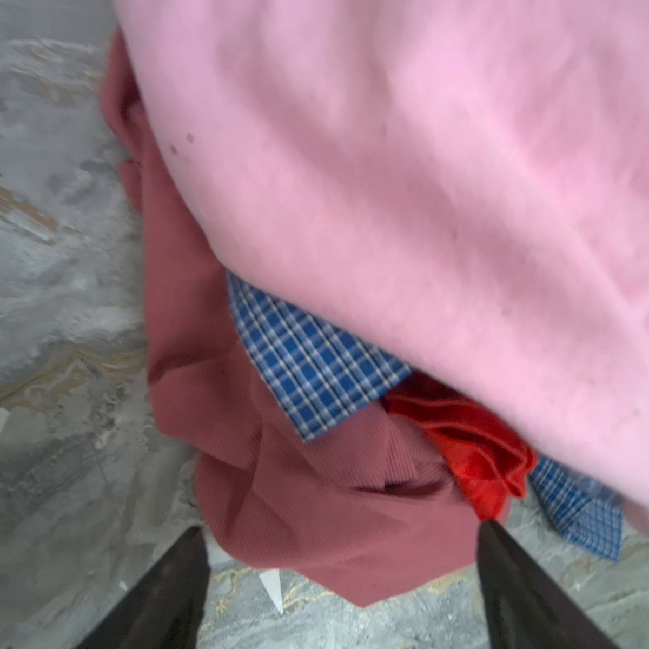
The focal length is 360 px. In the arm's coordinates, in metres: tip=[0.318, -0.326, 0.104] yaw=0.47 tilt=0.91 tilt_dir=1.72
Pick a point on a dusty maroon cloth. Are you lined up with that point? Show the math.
Dusty maroon cloth: at (326, 506)
Spot straight below the gripper: (289, 527)
Offset right in the picture: about 0.011 m
Offset up in the picture: about 0.007 m
Picture right, in the arm's axes = (cos(yaw), sin(yaw)) = (cos(0.47), sin(0.47)) = (0.892, 0.453)
Picture up, in the arm's axes = (-sin(yaw), cos(yaw)) = (-0.453, 0.892)
Move = offset right * picture right + offset up * picture up = 0.011 * (0.892, 0.453) + 0.007 * (-0.453, 0.892) = (0.007, 0.011) m
Target = tip + move = (0.318, -0.326) + (0.007, 0.011) = (0.325, -0.315) m
Length of the move = sqrt(0.007^2 + 0.011^2) = 0.013 m
Lined up (within 0.02 m)? 0.013 < 0.02, so yes
